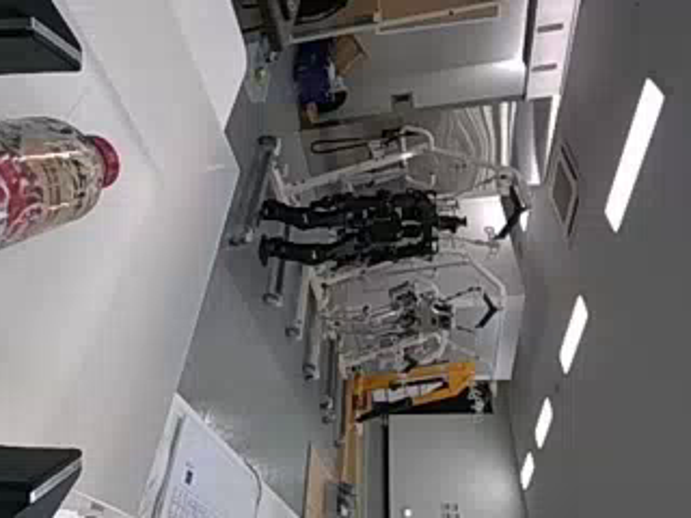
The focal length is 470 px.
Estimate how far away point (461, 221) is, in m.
2.892
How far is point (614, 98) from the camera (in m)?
3.814
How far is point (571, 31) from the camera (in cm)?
427.7
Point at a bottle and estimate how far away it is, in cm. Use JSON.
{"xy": [20, 173], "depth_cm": 23.0}
